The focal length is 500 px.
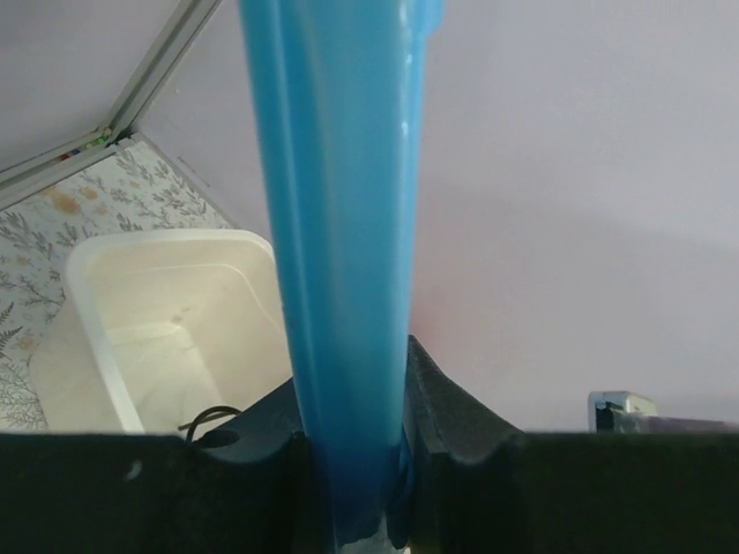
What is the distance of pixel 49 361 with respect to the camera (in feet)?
1.466

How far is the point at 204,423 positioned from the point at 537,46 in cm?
60.1

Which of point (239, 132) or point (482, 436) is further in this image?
point (239, 132)

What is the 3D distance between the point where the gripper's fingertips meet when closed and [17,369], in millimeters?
482

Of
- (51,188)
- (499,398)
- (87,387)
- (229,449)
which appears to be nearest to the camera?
(229,449)

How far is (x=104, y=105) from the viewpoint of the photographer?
2.286 feet

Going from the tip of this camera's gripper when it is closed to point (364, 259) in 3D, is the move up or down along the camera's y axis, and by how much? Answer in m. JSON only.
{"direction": "up", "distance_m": 0.023}

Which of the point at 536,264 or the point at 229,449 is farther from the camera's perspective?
the point at 536,264

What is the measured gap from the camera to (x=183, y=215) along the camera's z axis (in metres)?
0.737

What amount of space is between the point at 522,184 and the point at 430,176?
0.420 ft

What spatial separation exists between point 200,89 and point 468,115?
0.384 metres

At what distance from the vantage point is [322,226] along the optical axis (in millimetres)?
66

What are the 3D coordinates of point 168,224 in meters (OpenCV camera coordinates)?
(-0.284, -0.074, 0.708)

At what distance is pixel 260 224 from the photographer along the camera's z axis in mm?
819

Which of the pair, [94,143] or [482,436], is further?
[94,143]

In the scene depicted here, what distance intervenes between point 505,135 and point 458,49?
0.407 ft

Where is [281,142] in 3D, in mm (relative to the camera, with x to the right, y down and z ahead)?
(-11, -17, 62)

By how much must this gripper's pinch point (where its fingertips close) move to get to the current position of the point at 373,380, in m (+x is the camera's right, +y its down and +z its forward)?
(-0.001, -0.004, -0.070)

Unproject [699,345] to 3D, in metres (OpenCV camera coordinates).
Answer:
(0.509, 0.106, 0.746)

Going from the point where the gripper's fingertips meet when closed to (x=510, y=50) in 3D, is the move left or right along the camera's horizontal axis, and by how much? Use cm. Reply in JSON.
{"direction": "right", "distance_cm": 17.1}

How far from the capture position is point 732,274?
67.7 cm

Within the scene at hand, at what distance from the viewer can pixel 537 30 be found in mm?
581

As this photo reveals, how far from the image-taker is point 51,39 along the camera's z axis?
1.577 ft

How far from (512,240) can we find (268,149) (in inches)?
27.64

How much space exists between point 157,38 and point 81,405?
495 millimetres

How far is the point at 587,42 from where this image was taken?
57.6 cm

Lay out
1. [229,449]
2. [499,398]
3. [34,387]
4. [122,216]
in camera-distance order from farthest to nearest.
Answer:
[499,398] → [122,216] → [34,387] → [229,449]
